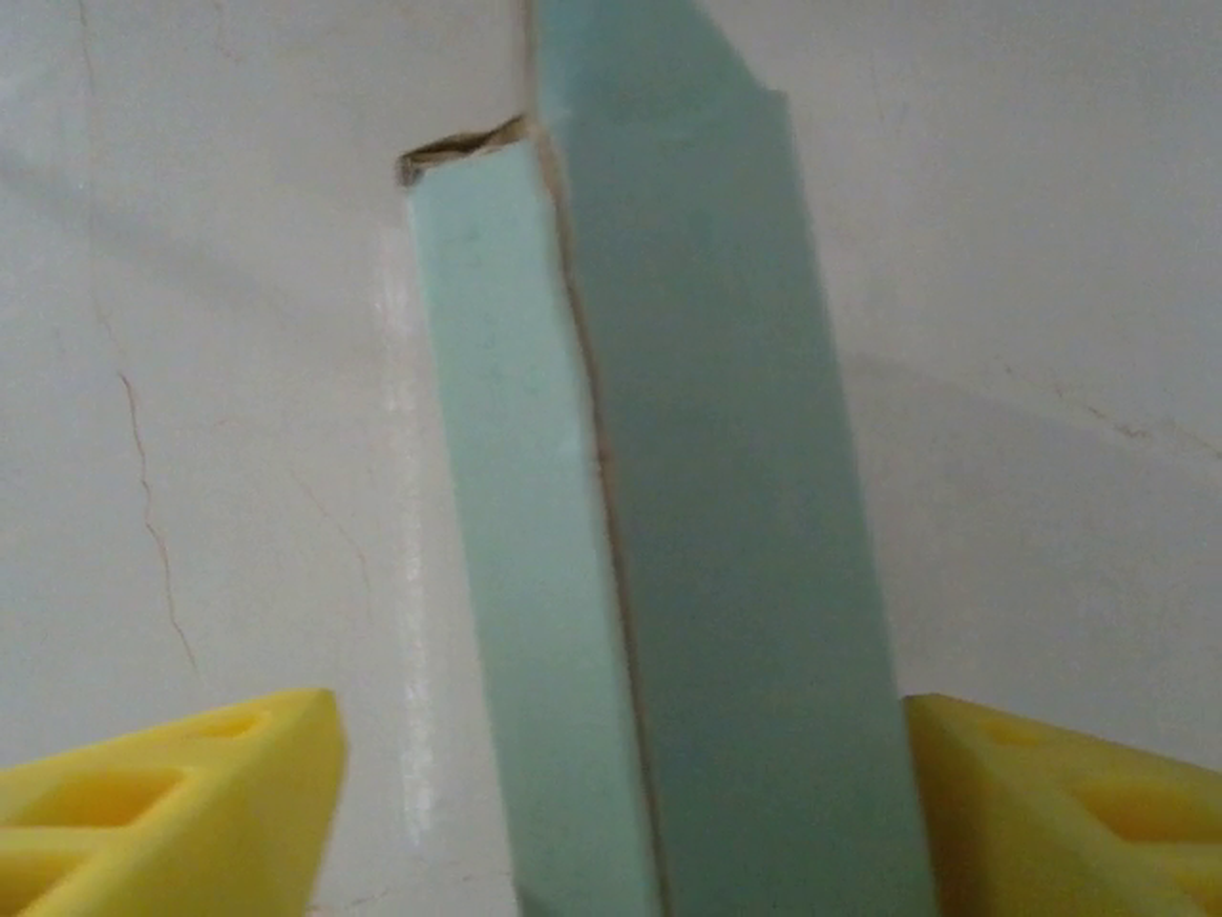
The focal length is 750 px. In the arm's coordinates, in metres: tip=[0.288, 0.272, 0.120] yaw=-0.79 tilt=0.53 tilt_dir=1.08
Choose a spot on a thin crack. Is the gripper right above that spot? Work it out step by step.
Thin crack: pixel (149, 526)
Going straight down, the gripper lands at: (618, 726)
Error right in the image ≈ -0.167 m
Error up in the image ≈ 0.016 m
Image right, in the arm's axes = (cos(yaw), sin(yaw)) = (cos(-0.79), sin(-0.79)) = (0.704, -0.710)
Image up, in the arm's axes = (-sin(yaw), cos(yaw)) = (0.710, 0.704)
Move = error right * image right + error up * image up = -0.167 * (0.704, -0.710) + 0.016 * (0.710, 0.704) = (-0.106, 0.130) m
Goal = tip + move = (0.288, 0.272) + (-0.106, 0.130) = (0.182, 0.402) m
Distance to move = sqrt((-0.106)^2 + 0.130^2) = 0.168 m
Lined up (within 0.02 m)? 0.168 >= 0.02, so no
